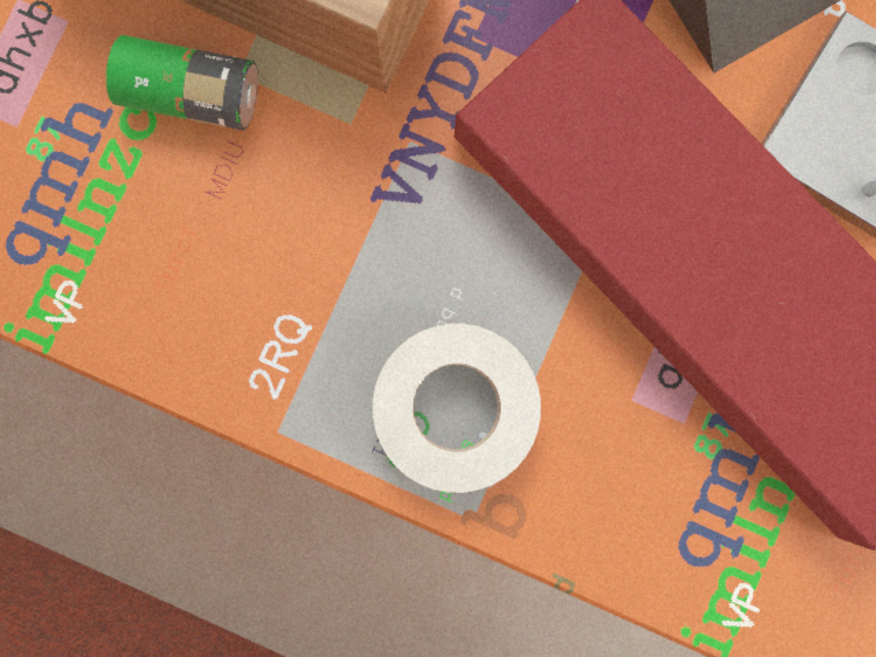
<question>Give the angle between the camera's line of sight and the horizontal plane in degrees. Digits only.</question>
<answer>86</answer>
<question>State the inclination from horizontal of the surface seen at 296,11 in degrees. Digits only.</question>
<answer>90</answer>
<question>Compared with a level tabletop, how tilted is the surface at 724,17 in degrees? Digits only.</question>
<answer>52</answer>
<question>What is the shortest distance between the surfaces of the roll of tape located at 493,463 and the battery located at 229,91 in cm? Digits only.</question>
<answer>10.1</answer>
